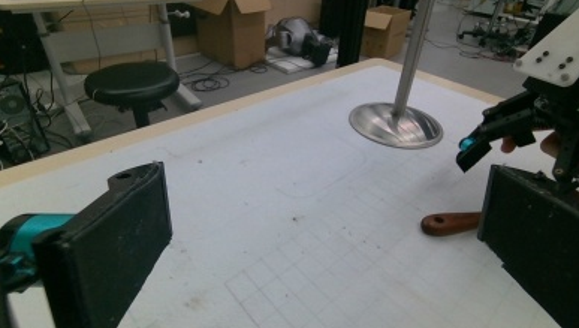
Compute the depth of the spot at <195, 98> in camera coordinates. Measure in centimetres. Use a full sentence.
=> The spot at <195, 98> lies at roughly 189.5 centimetres from the camera.
So how far away from us is the spot at <208, 178> in this picture (centimetres)? Use a full sentence.
=> Relative to the camera, the spot at <208, 178> sits at a depth of 39.8 centimetres.
The spot at <50, 125> or the spot at <156, 78>: which one is farther away from the camera? Use a full sentence.
=> Ranking the spot at <50, 125> and the spot at <156, 78> by depth, the farther comes out as the spot at <50, 125>.
How far is the spot at <156, 78> from the spot at <192, 42> (centimetres)? Use a full sentence.
=> The distance separating the spot at <156, 78> and the spot at <192, 42> is roughly 160.7 centimetres.
Depth comparison between the spot at <192, 42> and the spot at <537, 158>: which is farther? Use a full sentence.
=> Between the spot at <192, 42> and the spot at <537, 158>, the more distant from the lens is the spot at <192, 42>.
Depth of the spot at <412, 312> from the viewer (centimetres)? Use a full sentence.
=> In camera coordinates, the spot at <412, 312> has a depth of 26.8 centimetres.
What's the straight distance from the spot at <208, 178> over to the spot at <412, 312> (centimetres)? Use a full sentence.
=> distance from the spot at <208, 178> to the spot at <412, 312> is roughly 26.1 centimetres
Please determine how far apart the spot at <50, 125> and the spot at <537, 158> are. Measure in centimetres. Use a full sentence.
=> As the crow flies, the spot at <50, 125> to the spot at <537, 158> is 204.2 centimetres.
